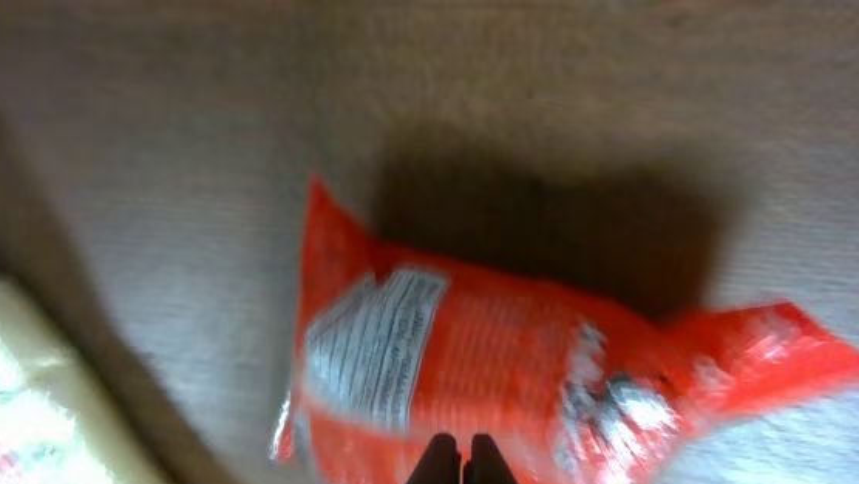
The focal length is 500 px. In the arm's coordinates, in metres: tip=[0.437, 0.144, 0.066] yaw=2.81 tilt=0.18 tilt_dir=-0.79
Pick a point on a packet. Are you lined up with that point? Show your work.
Packet: at (451, 347)
Spot straight below the gripper: (474, 396)
Error right in the picture ≈ -0.006 m
Error up in the picture ≈ 0.009 m
Picture right, in the arm's axes = (cos(yaw), sin(yaw)) = (cos(2.81), sin(2.81)) = (-0.946, 0.326)
Picture up, in the arm's axes = (-sin(yaw), cos(yaw)) = (-0.326, -0.946)
Move = error right * picture right + error up * picture up = -0.006 * (-0.946, 0.326) + 0.009 * (-0.326, -0.946) = (0.003, -0.010) m
New position = tip + move = (0.437, 0.144) + (0.003, -0.010) = (0.440, 0.134) m
Length of the move = sqrt(0.003^2 + (-0.010)^2) = 0.010 m
Lined up (within 0.02 m)? 0.010 < 0.02, so yes
